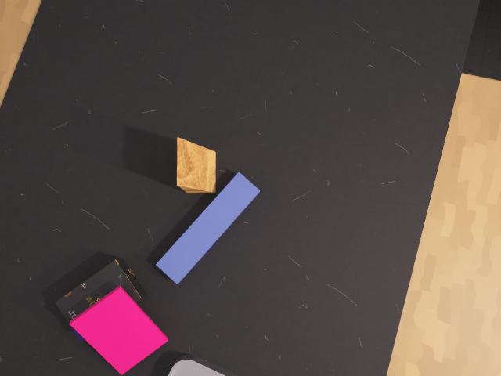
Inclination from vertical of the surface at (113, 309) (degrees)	63°
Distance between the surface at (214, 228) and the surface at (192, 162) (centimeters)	7 cm
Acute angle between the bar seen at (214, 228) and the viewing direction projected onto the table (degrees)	42°
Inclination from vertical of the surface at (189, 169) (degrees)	24°
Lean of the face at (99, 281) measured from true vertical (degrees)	90°
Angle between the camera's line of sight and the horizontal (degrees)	83°
